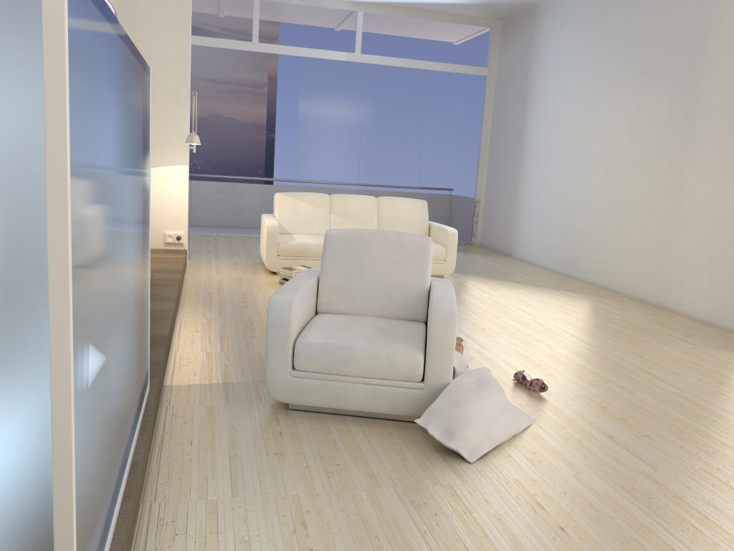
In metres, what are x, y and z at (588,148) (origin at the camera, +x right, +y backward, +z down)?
(2.67, -7.66, -1.53)

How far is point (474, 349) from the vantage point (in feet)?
14.6

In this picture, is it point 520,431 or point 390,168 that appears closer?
point 520,431

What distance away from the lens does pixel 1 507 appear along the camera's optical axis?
3.91 ft

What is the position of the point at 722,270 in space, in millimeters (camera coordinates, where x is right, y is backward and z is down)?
(3156, -5637, -48)

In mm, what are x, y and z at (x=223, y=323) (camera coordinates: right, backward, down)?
(-1056, -4693, 357)

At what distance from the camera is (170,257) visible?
645 cm

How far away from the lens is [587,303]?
6.37 meters

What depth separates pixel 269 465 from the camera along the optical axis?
2.58 m

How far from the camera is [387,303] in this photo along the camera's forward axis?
3.55 m

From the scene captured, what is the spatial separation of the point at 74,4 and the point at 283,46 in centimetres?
876

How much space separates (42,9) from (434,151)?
9459 mm

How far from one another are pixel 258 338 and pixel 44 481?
317 centimetres

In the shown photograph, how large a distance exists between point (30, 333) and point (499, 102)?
31.8ft

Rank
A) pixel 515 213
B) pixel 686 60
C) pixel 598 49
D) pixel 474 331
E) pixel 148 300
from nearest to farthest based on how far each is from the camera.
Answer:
pixel 148 300
pixel 474 331
pixel 686 60
pixel 598 49
pixel 515 213

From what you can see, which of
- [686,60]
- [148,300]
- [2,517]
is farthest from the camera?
[686,60]

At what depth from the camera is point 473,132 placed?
33.9 feet

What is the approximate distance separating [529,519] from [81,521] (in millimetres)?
1585

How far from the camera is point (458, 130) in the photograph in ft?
33.7

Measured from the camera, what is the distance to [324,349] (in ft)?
10.1

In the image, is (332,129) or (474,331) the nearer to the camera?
(474,331)

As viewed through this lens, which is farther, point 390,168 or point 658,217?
point 390,168

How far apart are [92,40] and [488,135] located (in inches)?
377
